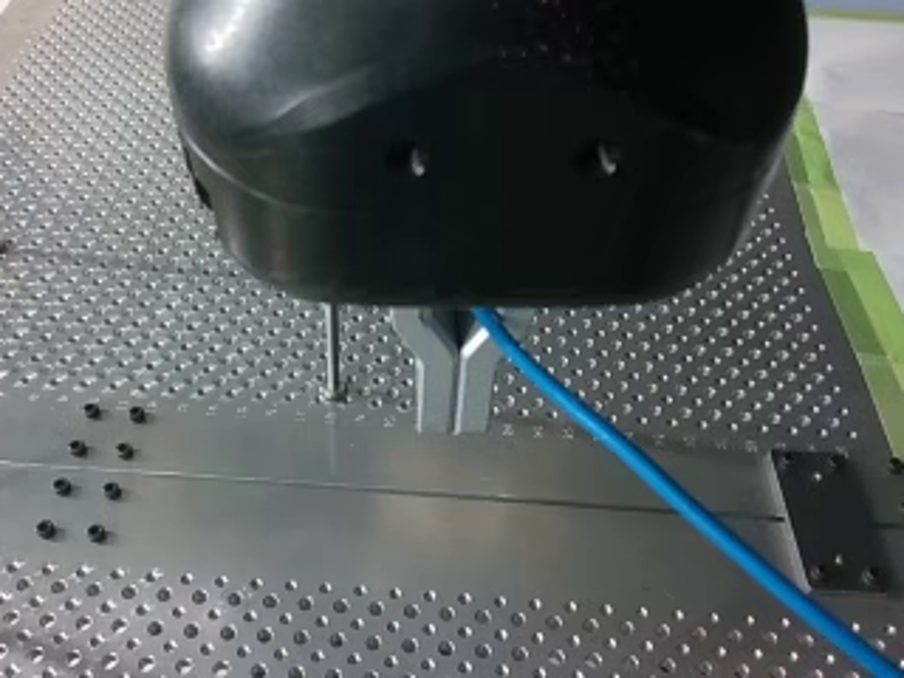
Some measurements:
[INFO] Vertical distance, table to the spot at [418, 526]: 0.0 centimeters
